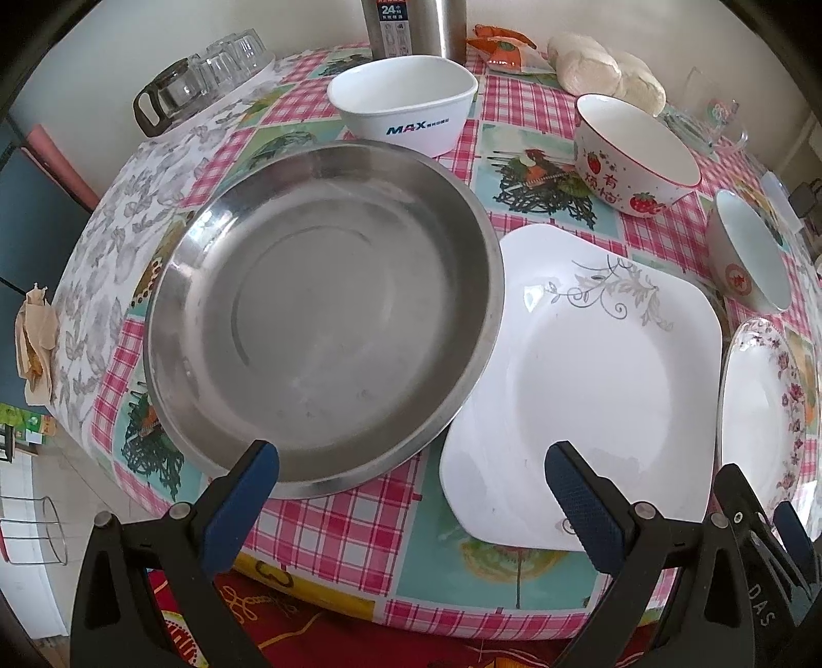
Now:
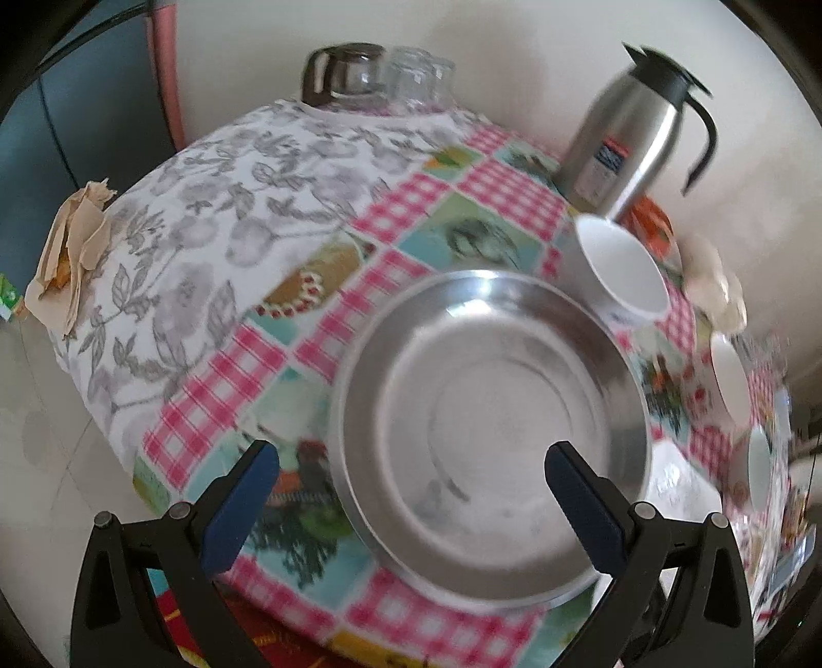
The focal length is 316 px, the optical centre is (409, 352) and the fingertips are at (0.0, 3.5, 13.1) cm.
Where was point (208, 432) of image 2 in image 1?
[115, 402]
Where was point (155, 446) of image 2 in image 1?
[96, 431]
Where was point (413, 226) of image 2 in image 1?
[223, 177]
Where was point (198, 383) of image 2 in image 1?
[109, 374]
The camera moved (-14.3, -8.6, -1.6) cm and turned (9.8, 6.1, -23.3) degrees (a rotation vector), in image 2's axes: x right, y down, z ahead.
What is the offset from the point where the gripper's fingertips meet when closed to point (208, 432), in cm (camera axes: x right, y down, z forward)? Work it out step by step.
In image 1: (115, 402)
Lens distortion: too large to triangulate
Depth ~ 16.6 cm
Right of the camera ~ -12.7 cm
Down from the camera ~ 5.0 cm
Offset = (right, down, depth) - fingertips = (-12.7, 5.0, 16.6) - (0.0, 3.5, 13.1) = (-12.7, 1.5, 3.5) cm
Between the fingers? no
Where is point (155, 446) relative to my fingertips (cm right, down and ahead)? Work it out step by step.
In image 1: (96, 431)
Lens distortion: too large to triangulate
Depth ~ 15.1 cm
Right of the camera ~ -16.8 cm
Down from the camera ~ 6.2 cm
Offset = (right, down, depth) - fingertips = (-16.8, 6.2, 15.1) - (0.0, 3.5, 13.1) = (-16.8, 2.7, 2.0) cm
Between the fingers? no
